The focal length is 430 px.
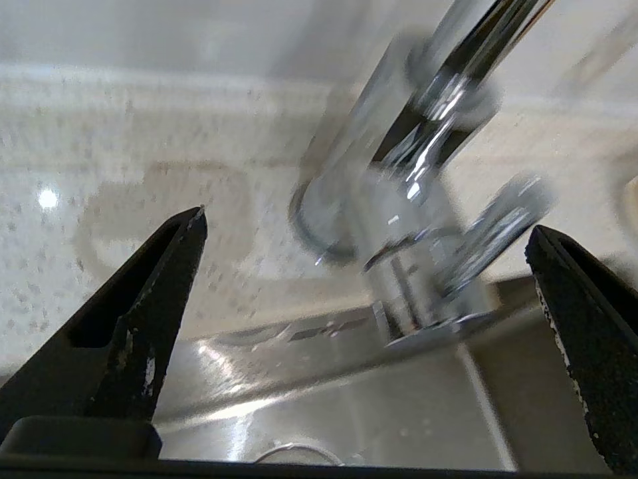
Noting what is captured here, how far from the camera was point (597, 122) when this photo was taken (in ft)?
1.15

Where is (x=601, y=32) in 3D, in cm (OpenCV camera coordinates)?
(17.9, -13.1, 26.7)

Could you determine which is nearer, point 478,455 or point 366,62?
point 366,62

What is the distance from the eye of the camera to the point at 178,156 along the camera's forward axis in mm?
230

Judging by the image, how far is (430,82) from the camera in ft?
0.51

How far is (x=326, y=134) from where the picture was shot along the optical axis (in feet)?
0.82

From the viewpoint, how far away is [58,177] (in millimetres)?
211

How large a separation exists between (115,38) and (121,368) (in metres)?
0.16

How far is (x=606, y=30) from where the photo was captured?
0.872 ft

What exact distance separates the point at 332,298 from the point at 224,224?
0.233ft

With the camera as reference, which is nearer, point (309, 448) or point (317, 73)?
point (317, 73)

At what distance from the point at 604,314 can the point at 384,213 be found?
0.329 ft

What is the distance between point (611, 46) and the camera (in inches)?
11.07

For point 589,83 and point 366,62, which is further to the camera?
point 589,83

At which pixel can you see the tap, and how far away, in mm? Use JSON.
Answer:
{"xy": [426, 133], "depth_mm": 166}

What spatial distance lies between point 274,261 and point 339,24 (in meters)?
0.12

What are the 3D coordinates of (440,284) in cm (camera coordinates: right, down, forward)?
(4.9, 1.8, 17.0)

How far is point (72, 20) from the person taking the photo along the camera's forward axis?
0.18m
